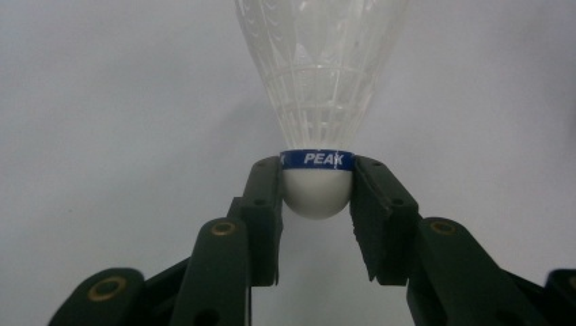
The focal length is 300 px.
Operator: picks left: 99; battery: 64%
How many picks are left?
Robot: There are 99 picks left.
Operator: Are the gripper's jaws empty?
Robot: No, they are holding a shuttlecock.
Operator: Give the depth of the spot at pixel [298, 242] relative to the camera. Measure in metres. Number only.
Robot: 0.147
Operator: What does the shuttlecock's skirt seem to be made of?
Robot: It seems to be made of translucent plastic.
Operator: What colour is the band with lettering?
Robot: Blue with white lettering
